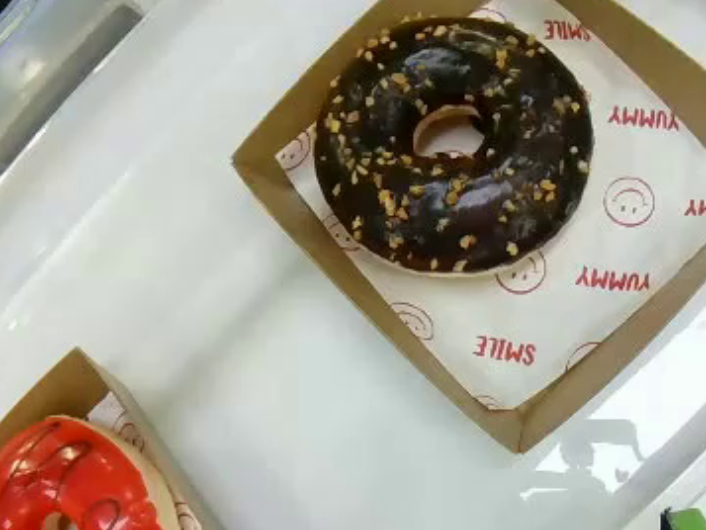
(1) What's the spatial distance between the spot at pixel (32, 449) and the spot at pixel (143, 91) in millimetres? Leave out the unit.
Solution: 156
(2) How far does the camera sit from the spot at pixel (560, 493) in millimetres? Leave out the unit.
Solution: 221
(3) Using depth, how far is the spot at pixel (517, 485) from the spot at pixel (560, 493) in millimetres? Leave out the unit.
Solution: 15
